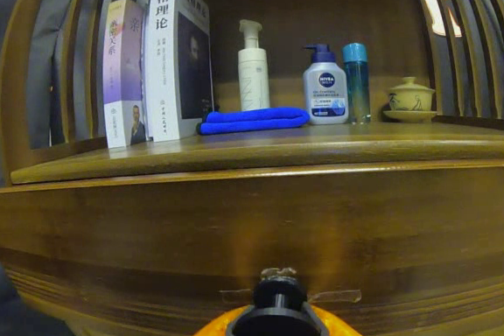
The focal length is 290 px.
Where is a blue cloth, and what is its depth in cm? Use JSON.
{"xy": [268, 117], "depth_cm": 33.5}
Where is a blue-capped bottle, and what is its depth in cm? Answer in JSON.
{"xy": [353, 50], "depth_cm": 35.0}
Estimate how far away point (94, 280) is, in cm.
17.3
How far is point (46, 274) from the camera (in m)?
0.179
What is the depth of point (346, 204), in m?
0.142
